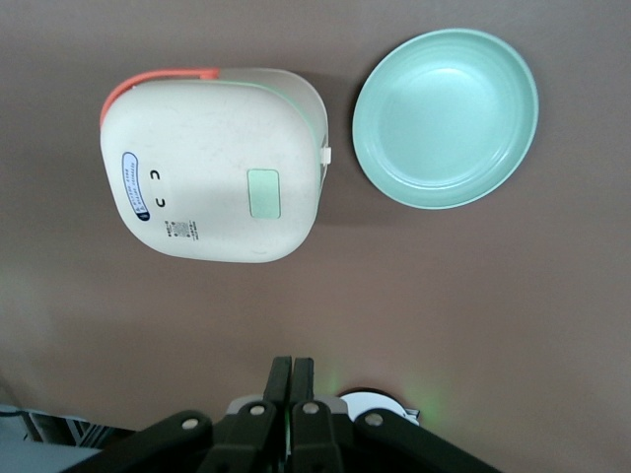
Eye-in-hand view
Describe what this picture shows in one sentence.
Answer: A white appliance with a red handle, resembling a small rice cooker, sits beside a mint-green plate on a brownish surface, with a black gripper at the bottom edge.
Please determine how far apart the rice cooker near (211, 163) and the point at (88, 384) are. [mm]
Answer: 725 mm.
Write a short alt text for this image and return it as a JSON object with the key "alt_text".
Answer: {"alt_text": "Overhead view of a white rounded appliance and a mint-green plate on a brownish surface, with a black robot gripper below"}
At what distance from the camera does the point at (195, 198) appear? [mm]
Answer: 323 mm.
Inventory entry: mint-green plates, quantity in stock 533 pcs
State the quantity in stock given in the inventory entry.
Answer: 533 pcs
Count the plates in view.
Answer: One plate
What distance separates the rice cooker near (211, 163) from the camera? [mm]
Answer: 306 mm.
How far off is the point at (41, 324) from whoever took this picture? [mm]
Answer: 712 mm.
